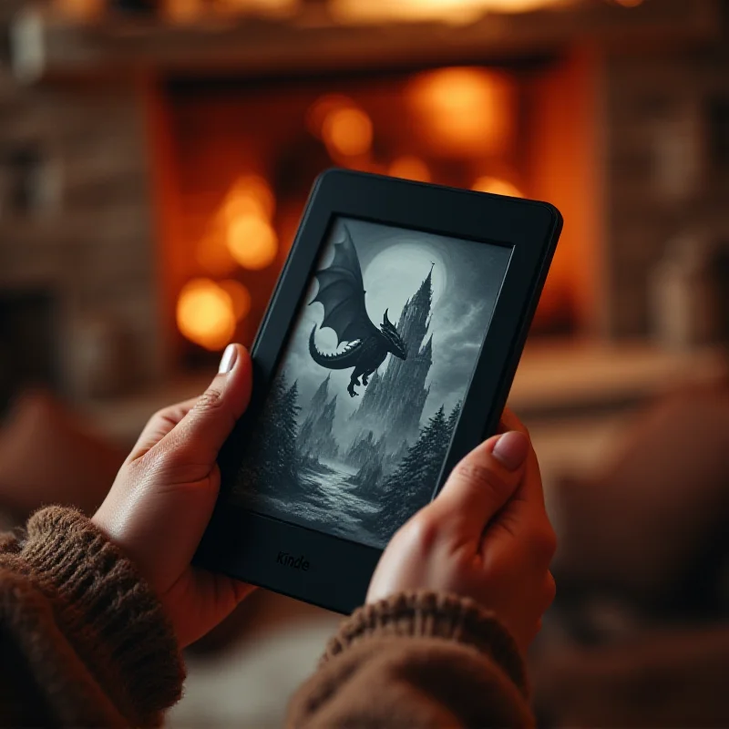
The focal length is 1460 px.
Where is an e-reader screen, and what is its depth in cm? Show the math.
Pixel: (371, 379)
Endpoints: (302, 524), (439, 237)
Span in the image = √((439 − 302)² + (524 − 237)²) = 318 px
Real span ≈ 11.9 cm
Depth = focal length × real span / span in the image = 1460 × 11.9 / 318 = 54.6 cm
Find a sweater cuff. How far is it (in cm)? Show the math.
Pixel: (105, 612)
Endpoints: (41, 510), (165, 707)
Span in the image = √((165 − 41)² + (707 − 510)²) = 233 px
Real span ≈ 8.4 cm
Depth = focal length × real span / span in the image = 1460 × 8.4 / 233 = 52.6 cm
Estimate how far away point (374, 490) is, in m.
0.536
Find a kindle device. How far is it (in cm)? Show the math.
Pixel: (374, 377)
Endpoints: (261, 585), (469, 191)
Span in the image = √((469 − 261)² + (585 − 191)²) = 446 px
Real span ≈ 16.7 cm
Depth = focal length × real span / span in the image = 1460 × 16.7 / 446 = 54.7 cm
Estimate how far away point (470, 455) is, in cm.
51.8
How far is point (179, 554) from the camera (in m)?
0.552
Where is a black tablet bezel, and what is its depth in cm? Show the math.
Pixel: (480, 406)
Endpoints: (258, 581), (473, 195)
Span in the image = √((473 − 258)² + (581 − 195)²) = 442 px
Real span ≈ 16.5 cm
Depth = focal length × real span / span in the image = 1460 × 16.5 / 442 = 54.5 cm
